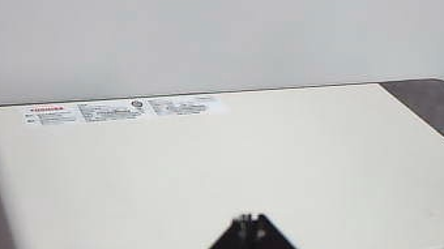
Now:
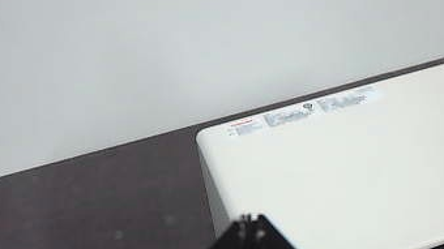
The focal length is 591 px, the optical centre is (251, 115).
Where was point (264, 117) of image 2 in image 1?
[78, 108]
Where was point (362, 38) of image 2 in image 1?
[184, 51]
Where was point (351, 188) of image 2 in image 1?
[186, 213]
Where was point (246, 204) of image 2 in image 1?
[41, 216]
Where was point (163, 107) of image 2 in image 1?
out of view
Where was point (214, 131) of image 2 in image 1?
[6, 113]
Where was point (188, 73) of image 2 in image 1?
out of view
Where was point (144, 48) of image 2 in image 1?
out of view
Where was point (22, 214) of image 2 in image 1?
out of view
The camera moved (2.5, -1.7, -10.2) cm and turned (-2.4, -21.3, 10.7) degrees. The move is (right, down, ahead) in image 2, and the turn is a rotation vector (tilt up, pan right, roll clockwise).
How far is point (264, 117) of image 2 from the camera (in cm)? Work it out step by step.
Same point in image 1: (78, 108)
Lens distortion: small
Without the rotation = (78, 108) rotated by (2.4, 21.3, -10.7) degrees = (301, 95)
Shift in x = 301 − 264 = 37 px
Pixels from centre = 301 − 251 = 50 px
Depth = (focal length × move right − pixels from centre × move ahead) ÷ shift = (591 × 2.5 − 50 × (-10.2)) ÷ 37 = (1477.5 − (-510)) ÷ 37 = 1987.5 ÷ 37 = 53.7 cm
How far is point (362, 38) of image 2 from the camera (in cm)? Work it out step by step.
Same point in image 1: (184, 51)
Lens distortion: small
Without the rotation = (184, 51) rotated by (2.4, 21.3, -10.7) degrees = (393, 17)
Shift in x = 393 − 362 = 31 px
Pixels from centre = 393 − 251 = 142 px
Depth = (focal length × move right − pixels from centre × move ahead) ÷ shift = (591 × 2.5 − 142 × (-10.2)) ÷ 31 = (1477.5 − (-1448.4)) ÷ 31 = 2925.9 ÷ 31 = 94.4 cm
